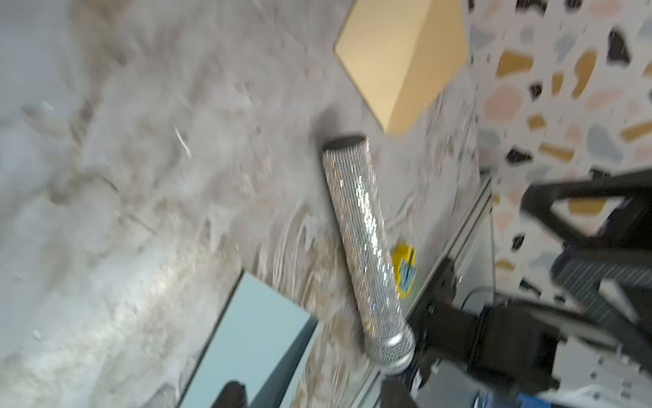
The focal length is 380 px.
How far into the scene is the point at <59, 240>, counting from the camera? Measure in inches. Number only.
6.9
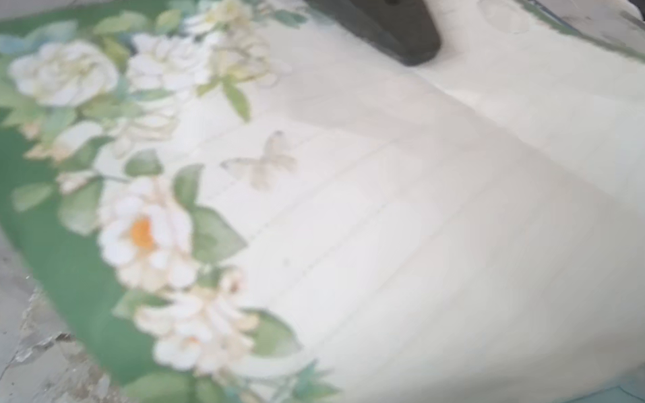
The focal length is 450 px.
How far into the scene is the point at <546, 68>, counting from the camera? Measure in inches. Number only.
4.5
